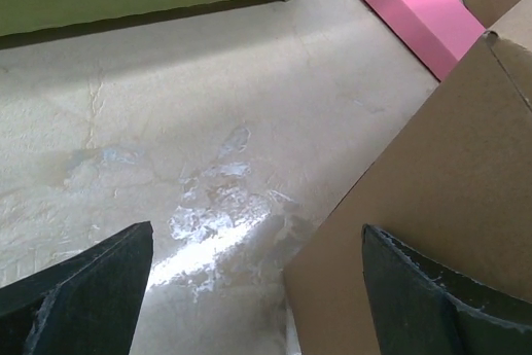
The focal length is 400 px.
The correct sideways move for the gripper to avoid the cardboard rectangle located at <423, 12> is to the left.
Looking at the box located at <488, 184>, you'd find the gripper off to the left in this shot.
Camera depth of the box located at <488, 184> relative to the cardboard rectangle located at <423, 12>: closer.
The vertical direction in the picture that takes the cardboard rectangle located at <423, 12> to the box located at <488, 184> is down.
